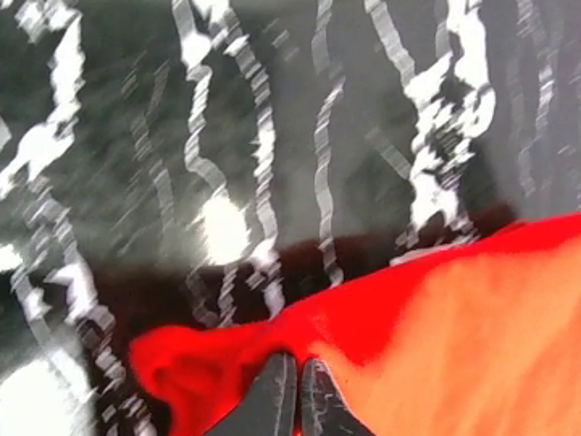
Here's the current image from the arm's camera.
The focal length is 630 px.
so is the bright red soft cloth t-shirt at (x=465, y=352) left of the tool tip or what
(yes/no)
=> No
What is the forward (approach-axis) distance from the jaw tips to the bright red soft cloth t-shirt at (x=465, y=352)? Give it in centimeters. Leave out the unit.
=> 6.4
